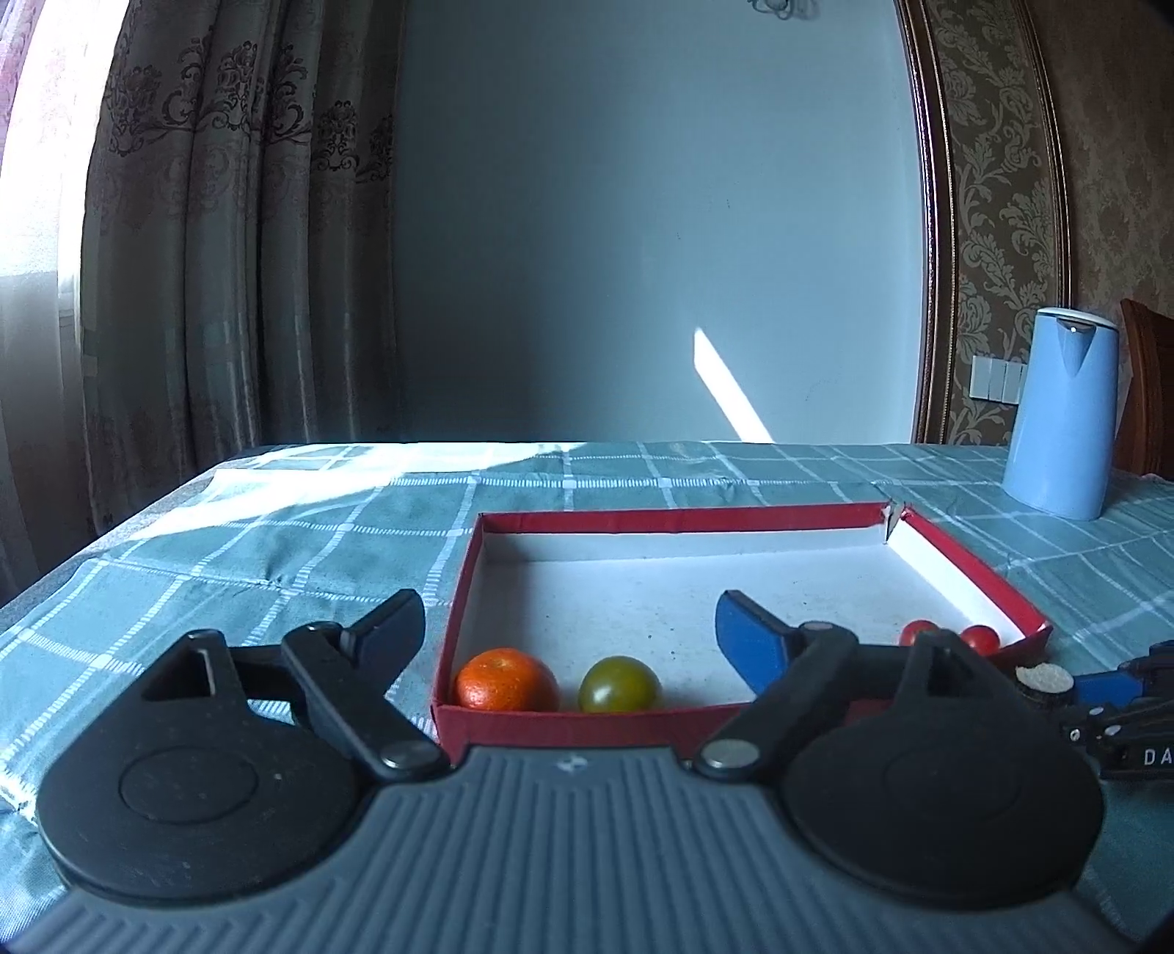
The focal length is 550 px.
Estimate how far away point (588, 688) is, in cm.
20.7
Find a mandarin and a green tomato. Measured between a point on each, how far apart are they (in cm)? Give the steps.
Mandarin: at (505, 679), depth ≈ 19.9 cm
Green tomato: at (618, 685), depth ≈ 20.2 cm
Offset across the image ≈ 4.4 cm
Depth offset = 20.2 − 19.9 = 0.3 cm
Straight-line distance = √(offset across the image² + depth offset²) = √(4.4² + 0.3²) = 4.4 cm
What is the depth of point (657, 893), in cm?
3.9
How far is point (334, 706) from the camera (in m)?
0.069
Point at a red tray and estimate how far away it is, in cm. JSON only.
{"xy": [683, 519], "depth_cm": 36.9}
